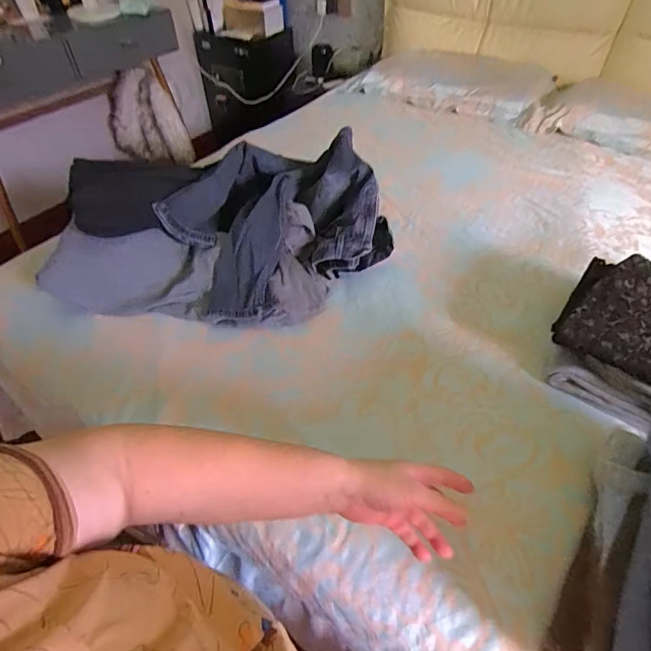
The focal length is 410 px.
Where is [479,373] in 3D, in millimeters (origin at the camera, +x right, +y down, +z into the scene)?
(273, 85, 721)

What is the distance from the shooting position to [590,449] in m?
0.595

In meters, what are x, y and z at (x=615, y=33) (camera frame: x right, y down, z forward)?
(1.211, -1.213, 1.747)

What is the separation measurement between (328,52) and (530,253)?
78.53 inches

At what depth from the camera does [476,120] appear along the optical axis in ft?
5.207

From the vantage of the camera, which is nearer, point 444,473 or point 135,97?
point 444,473

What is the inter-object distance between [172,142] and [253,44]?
72.7cm

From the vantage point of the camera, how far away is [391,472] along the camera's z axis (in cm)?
40.5

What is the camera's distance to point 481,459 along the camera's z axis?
0.613m

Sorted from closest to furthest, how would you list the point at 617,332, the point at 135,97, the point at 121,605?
the point at 121,605 → the point at 617,332 → the point at 135,97

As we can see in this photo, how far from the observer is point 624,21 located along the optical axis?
5.627 feet

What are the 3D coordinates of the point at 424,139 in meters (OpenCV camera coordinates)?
(0.385, -0.721, 1.628)

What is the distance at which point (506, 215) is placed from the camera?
107.7 centimetres

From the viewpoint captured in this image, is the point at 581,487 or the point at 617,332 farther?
the point at 617,332

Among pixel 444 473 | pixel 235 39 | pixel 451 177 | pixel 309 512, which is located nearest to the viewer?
pixel 309 512

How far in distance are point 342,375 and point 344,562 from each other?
0.305 metres

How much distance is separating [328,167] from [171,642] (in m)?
0.872

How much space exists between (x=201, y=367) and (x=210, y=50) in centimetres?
233.2

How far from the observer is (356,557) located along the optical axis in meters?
0.525

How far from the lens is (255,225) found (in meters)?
0.895

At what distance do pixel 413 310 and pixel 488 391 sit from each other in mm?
223

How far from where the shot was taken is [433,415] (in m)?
0.668
